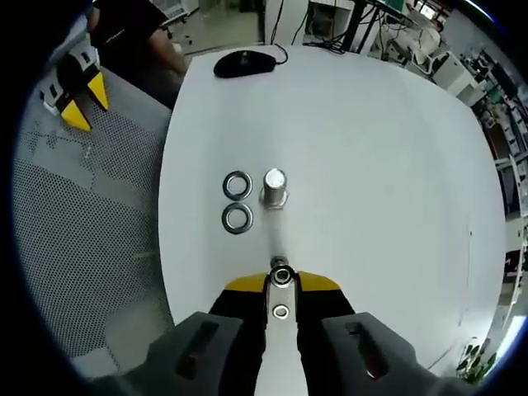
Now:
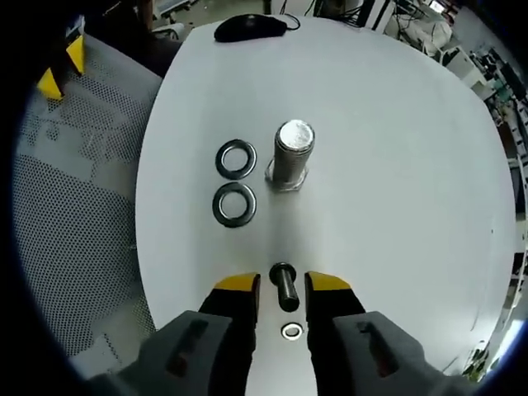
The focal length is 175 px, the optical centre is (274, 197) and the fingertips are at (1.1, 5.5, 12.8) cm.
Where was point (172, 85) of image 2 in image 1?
[181, 120]
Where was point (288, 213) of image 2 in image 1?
[277, 224]
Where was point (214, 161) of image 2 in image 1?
[221, 187]
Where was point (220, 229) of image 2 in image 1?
[227, 236]
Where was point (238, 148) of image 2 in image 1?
[238, 177]
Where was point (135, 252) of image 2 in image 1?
[158, 257]
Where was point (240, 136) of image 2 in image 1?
[240, 167]
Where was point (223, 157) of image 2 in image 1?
[228, 184]
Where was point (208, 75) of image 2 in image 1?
[211, 113]
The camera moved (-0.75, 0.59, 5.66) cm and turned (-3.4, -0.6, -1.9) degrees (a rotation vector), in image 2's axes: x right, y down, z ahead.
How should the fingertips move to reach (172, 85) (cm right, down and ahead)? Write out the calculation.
In image 1: (181, 120)
Lens distortion: too large to triangulate
Depth by eye ≈ 16.5 cm
Right of the camera ≈ -13.3 cm
Down from the camera ≈ -14.8 cm
Offset = (right, down, depth) - fingertips = (-13.3, -14.8, 16.5) - (1.1, 5.5, 12.8) = (-14.4, -20.3, 3.7) cm
Would the fingertips close on that exact spot? no
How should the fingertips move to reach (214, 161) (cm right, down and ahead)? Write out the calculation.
In image 1: (221, 187)
Lens distortion: too large to triangulate
Depth by eye ≈ 14.5 cm
Right of the camera ≈ -5.3 cm
Down from the camera ≈ -3.2 cm
Offset = (right, down, depth) - fingertips = (-5.3, -3.2, 14.5) - (1.1, 5.5, 12.8) = (-6.4, -8.7, 1.7) cm
Would the fingertips close on that exact spot? no
